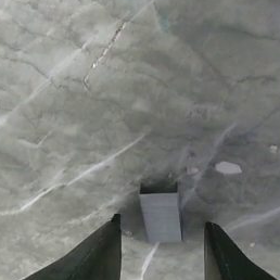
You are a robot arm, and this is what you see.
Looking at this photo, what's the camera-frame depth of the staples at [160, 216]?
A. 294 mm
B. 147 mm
B
